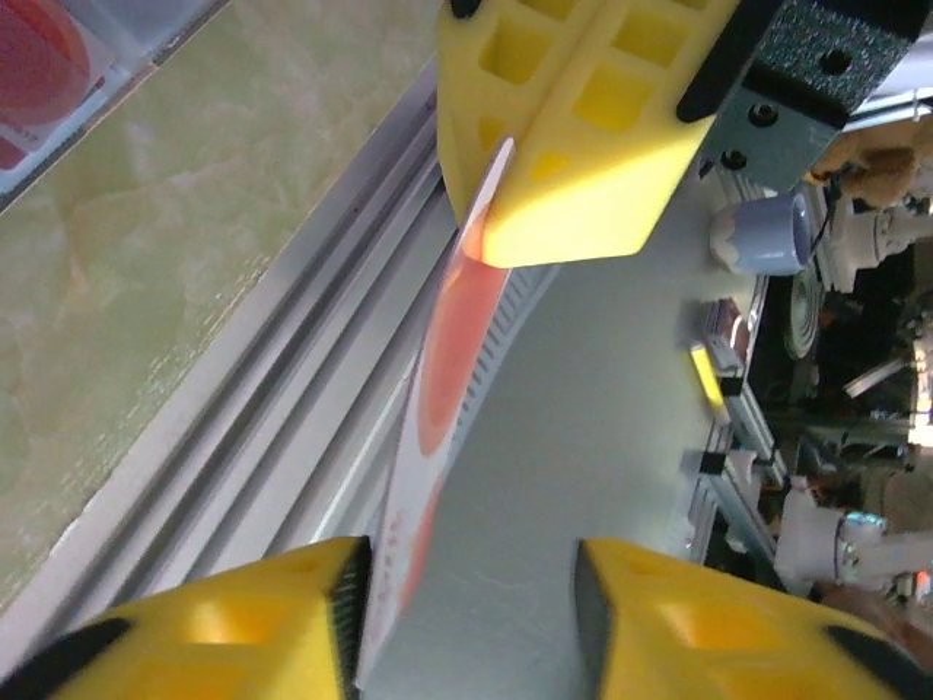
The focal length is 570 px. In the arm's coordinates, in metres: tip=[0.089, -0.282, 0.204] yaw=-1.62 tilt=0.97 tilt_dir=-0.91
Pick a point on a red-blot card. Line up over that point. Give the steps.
Red-blot card: pixel (471, 288)
Spot straight below the gripper: (117, 439)
Error right in the image: about 0.001 m
Error up in the image: about 0.041 m
Image right, in the arm's axes = (cos(yaw), sin(yaw)) = (cos(-1.62), sin(-1.62)) = (-0.049, -0.999)
Image up, in the arm's axes = (-sin(yaw), cos(yaw)) = (0.999, -0.049)
Move = error right * image right + error up * image up = 0.001 * (-0.049, -0.999) + 0.041 * (0.999, -0.049) = (0.041, -0.003) m
Goal = tip + move = (0.089, -0.282) + (0.041, -0.003) = (0.130, -0.285) m
Length of the move = sqrt(0.041^2 + (-0.003)^2) = 0.041 m
Lined up already (within 0.02 m)? 0.041 >= 0.02, so no
